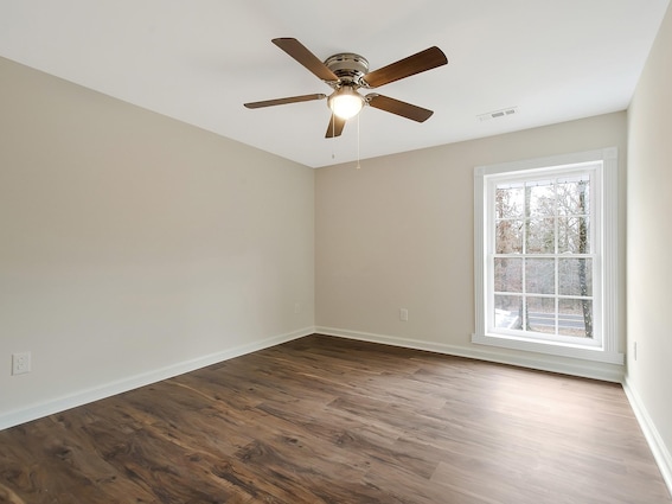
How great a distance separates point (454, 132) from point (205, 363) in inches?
133

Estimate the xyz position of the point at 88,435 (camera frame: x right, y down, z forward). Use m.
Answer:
(-1.52, 1.13, 2.08)

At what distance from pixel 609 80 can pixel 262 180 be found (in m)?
3.26

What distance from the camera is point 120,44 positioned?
79.7 inches

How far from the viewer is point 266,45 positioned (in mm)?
2036

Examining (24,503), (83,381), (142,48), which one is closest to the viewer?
(24,503)

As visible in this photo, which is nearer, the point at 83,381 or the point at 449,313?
the point at 83,381

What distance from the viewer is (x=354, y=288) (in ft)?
14.7

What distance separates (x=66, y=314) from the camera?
2436mm

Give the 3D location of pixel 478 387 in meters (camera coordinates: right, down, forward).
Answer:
(1.19, 1.13, 2.88)

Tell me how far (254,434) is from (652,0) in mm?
3163

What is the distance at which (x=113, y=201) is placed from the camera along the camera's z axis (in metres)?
2.69

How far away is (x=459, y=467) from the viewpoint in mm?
1800

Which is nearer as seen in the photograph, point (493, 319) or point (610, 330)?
point (610, 330)

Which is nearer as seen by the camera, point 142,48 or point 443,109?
point 142,48

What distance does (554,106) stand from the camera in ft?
9.40

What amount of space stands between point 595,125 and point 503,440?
2.79 metres

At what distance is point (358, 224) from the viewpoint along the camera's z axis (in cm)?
446

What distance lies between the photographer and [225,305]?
359 cm

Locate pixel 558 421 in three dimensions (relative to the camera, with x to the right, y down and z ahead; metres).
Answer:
(1.48, 1.13, 2.29)

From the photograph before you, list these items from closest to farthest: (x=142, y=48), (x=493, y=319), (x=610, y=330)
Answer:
(x=142, y=48), (x=610, y=330), (x=493, y=319)

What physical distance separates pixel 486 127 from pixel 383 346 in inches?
104

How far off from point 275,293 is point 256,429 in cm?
214
